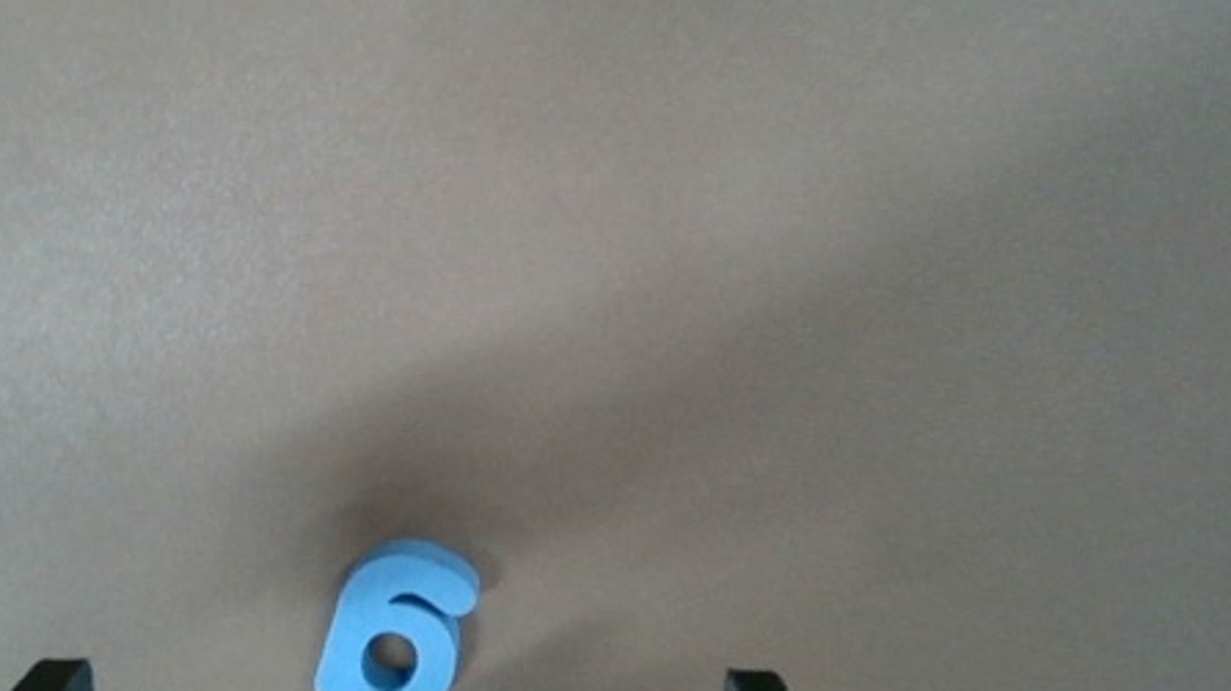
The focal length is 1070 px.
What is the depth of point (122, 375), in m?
0.193
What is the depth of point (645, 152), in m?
0.179
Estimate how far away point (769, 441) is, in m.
0.187
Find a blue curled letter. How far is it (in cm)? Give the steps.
Location: (408, 587)
Edge pixels: (336, 609), (459, 650)
Span in pixels = √((459 - 336)² + (650 - 609)²) = 130 px
Real span ≈ 2.3 cm
Distance = focal length · real span / span in pixels = 1070 · 2.3 / 130 = 18.9 cm
